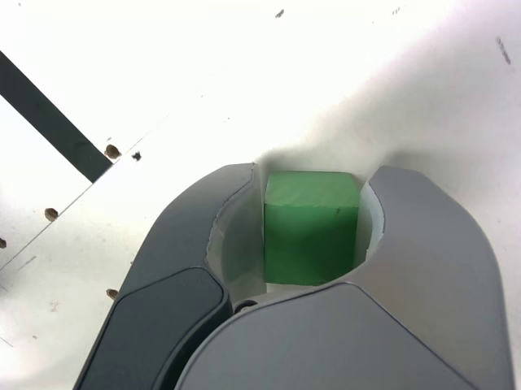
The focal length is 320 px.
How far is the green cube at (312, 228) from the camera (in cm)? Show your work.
Actual span ≈ 3.5 cm
Opposite edges: (263, 226), (355, 230)
Span in pixels = √((355 - 263)² + (230 - 226)²) = 92 px
Distance from the camera = focal length × actual span / span in pixels = 320 × 3.5 / 92 = 12.2 cm
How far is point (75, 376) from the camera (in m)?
0.262
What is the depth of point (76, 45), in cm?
15.4
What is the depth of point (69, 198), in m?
0.191
